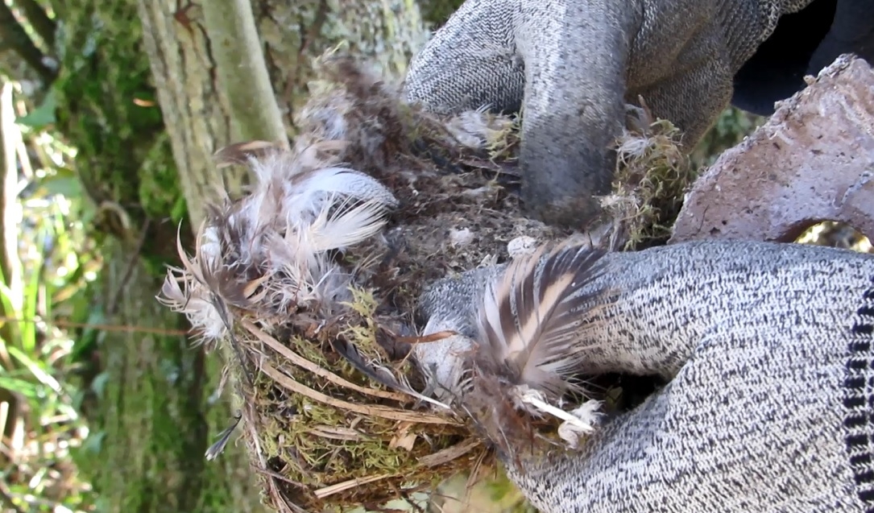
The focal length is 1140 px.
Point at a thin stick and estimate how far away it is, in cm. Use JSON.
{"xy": [352, 407], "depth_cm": 25.1}
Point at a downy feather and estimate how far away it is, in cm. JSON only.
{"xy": [538, 319], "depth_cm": 23.7}
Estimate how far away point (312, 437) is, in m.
0.259
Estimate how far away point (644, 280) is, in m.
0.237
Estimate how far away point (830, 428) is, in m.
0.214
